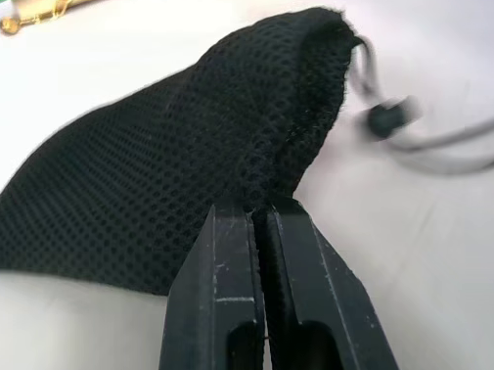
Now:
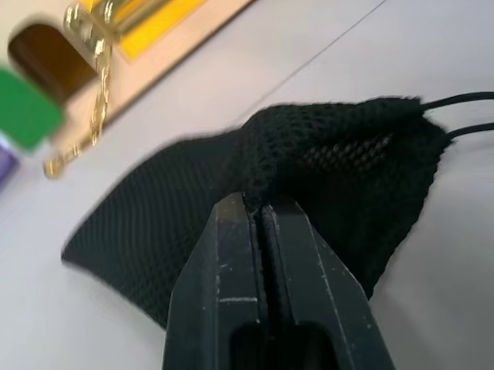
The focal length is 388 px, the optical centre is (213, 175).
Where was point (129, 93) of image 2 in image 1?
out of view
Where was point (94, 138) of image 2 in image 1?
[55, 14]
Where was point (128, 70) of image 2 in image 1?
out of view
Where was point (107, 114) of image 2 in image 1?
out of view
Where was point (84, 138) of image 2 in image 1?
[46, 11]
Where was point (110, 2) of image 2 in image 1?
out of view
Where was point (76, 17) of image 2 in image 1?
out of view
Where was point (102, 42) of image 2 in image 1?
out of view
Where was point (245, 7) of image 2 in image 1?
out of view
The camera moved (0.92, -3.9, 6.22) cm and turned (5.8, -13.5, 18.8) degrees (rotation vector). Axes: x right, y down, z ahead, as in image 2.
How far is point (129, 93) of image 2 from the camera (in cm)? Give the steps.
Same point in image 1: out of view, so can't triangulate
Depth by eye ≈ 34.2 cm
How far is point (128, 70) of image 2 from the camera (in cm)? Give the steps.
Same point in image 1: out of view, so can't triangulate
Depth by eye ≈ 33.3 cm
